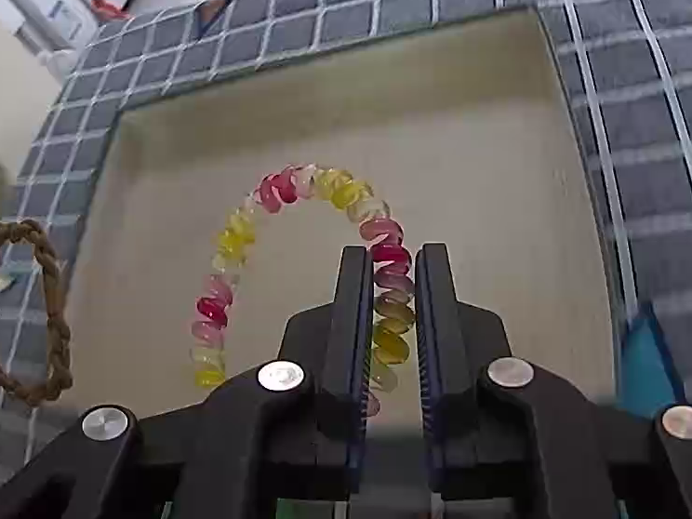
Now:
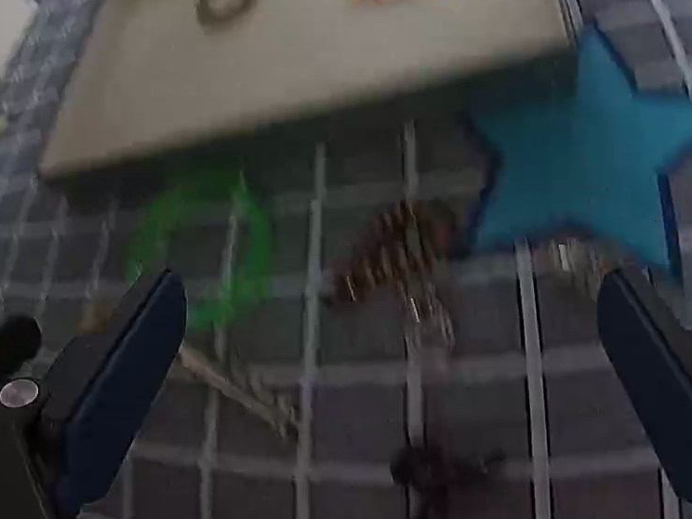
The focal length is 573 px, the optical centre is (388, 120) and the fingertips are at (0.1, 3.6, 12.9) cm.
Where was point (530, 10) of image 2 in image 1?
[576, 305]
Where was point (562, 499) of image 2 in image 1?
out of view
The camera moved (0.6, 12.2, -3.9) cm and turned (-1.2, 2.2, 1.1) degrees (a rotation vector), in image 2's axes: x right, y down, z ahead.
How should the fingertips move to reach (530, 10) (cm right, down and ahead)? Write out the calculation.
Match in image 1: (576, 305)
Lens distortion: noticeable, but triangulation still works here
Corrected for the turn = (576, 305) rotated by (1.2, -2.2, -1.1) degrees = (554, 286)
Shift in y = 286 - 10 = 276 px
Pixels from centre = 286 - 120 = 166 px
Depth = (focal length * move down - pixels from centre * move ahead) / shift = (573 * 12.2 - 166 * (-3.9)) / 276 = (6990.6 - (-647.4)) / 276 = 7638 / 276 = 27.7 cm
Right of the camera: about 7.1 cm
Down from the camera: about -5.5 cm
Offset = (right, down, depth) - fingertips = (7.1, -5.5, 27.7) - (0.1, 3.6, 12.9) = (7.0, -9.1, 14.8) cm
Between the fingers? no
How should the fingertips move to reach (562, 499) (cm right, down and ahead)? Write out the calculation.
Match in image 1: out of view, so can't triangulate
Depth: about 15.2 cm
Right of the camera: about 5.7 cm
Down from the camera: about 12.5 cm
Offset = (right, down, depth) - fingertips = (5.7, 12.5, 15.2) - (0.1, 3.6, 12.9) = (5.6, 8.9, 2.3) cm
Between the fingers? no
